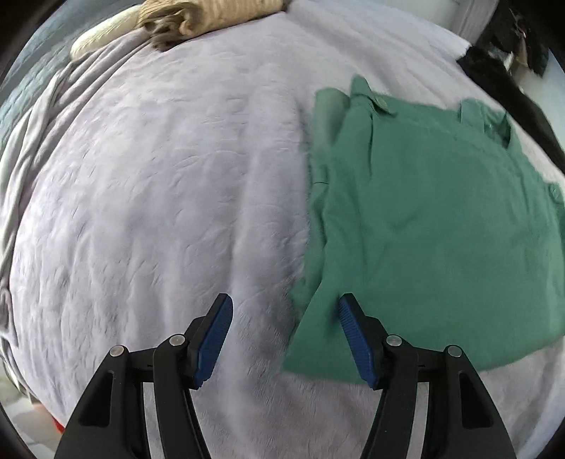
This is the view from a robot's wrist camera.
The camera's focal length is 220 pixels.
Estimate, in the real 3D scene, the distance from the point at 137,94 to the point at 170,71.
Answer:
Roughly 7.7 cm
What's the length of the vector from the point at 161,356 to the point at 377,358?
Answer:
Roughly 8.0 cm
Report the depth value at the point at 161,356.
Answer:
Roughly 6.2 cm
Depth reading at the point at 170,71?
Answer:
Roughly 27.5 cm
Can you estimate how far the point at 382,344 is from the point at 326,54?
Answer:
Roughly 40.0 cm
From the camera's point of view, is the point at 382,344 or the point at 326,54 farther away?
Answer:
The point at 326,54
4 cm — is the point at 371,361 closer than that to the camera?
Answer:
No
